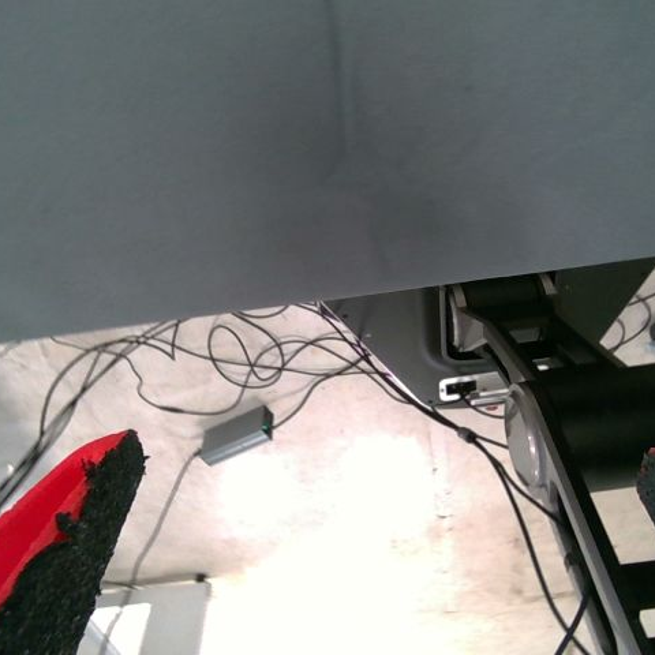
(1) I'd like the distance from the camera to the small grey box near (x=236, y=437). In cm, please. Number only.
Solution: 137
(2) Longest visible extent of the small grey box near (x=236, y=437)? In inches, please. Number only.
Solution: 9
